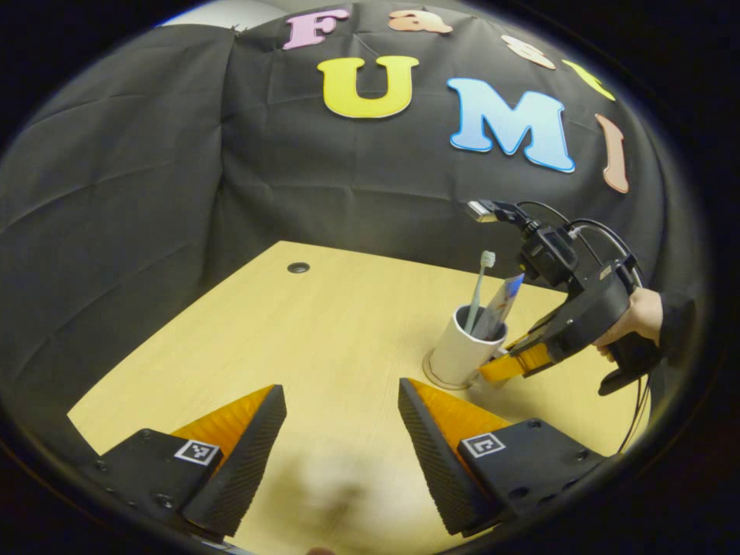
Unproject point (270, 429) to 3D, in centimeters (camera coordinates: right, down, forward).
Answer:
(-4.6, 8.6, 9.3)

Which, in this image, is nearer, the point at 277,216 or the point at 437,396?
the point at 437,396

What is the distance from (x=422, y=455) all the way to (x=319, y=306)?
0.408 metres

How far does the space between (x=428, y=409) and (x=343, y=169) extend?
0.718 m

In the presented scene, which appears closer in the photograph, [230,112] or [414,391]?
[414,391]

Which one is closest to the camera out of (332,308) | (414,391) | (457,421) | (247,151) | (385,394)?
(457,421)

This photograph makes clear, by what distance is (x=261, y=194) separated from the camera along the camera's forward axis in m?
0.743

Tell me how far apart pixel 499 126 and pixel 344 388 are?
2.672ft

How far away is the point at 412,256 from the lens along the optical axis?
72.5 centimetres

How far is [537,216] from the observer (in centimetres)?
57.6

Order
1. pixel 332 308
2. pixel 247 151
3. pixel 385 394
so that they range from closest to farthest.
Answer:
pixel 385 394
pixel 332 308
pixel 247 151

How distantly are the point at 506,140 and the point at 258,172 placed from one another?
2.632 feet

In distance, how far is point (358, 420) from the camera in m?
0.263

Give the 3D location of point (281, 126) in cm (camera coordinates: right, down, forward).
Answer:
(-26.5, -56.8, 62.8)

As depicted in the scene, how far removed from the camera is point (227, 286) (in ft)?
1.639

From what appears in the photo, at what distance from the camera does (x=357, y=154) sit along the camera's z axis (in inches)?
25.18

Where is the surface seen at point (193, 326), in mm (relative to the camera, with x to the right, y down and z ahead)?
(-327, 104, 367)

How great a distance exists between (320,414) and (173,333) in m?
0.324

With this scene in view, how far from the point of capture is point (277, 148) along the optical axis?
0.665m

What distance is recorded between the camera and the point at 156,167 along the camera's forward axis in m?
0.456

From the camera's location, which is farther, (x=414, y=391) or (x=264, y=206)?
(x=264, y=206)

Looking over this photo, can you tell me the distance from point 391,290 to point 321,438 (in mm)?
381

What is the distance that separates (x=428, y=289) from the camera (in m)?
0.573
